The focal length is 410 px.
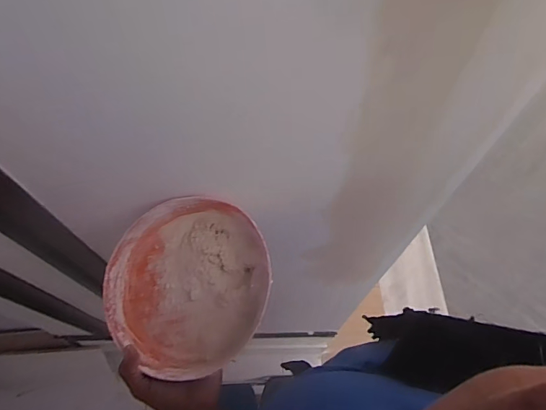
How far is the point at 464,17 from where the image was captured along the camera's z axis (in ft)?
0.968

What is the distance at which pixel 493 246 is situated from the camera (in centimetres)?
201.5

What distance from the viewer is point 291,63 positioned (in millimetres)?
728

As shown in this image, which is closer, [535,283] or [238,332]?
[238,332]

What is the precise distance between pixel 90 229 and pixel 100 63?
0.248m

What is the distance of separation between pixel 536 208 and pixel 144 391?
218.7cm

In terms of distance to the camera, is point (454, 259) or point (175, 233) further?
point (454, 259)

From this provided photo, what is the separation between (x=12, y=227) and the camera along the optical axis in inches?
23.76

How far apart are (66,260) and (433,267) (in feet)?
5.480

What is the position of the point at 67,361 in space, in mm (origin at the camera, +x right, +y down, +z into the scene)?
(-810, 618, 1626)

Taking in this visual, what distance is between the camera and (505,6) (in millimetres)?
284

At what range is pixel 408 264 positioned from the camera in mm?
1967

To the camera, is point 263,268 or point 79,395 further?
point 79,395

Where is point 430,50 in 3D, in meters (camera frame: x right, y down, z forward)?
(0.122, -0.120, 0.322)

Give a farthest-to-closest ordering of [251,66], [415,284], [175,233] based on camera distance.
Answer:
[415,284], [251,66], [175,233]

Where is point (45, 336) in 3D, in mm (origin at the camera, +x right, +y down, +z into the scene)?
(-766, 440, 1388)

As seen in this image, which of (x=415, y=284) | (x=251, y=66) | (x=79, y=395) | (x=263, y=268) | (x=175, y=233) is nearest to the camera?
(x=263, y=268)

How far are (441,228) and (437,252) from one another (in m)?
0.125

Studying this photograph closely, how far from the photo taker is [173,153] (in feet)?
2.201

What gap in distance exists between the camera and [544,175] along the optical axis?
6.933ft

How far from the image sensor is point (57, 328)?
4.543ft

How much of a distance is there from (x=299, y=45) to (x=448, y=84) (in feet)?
1.397

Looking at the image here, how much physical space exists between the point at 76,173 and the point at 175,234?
0.154m
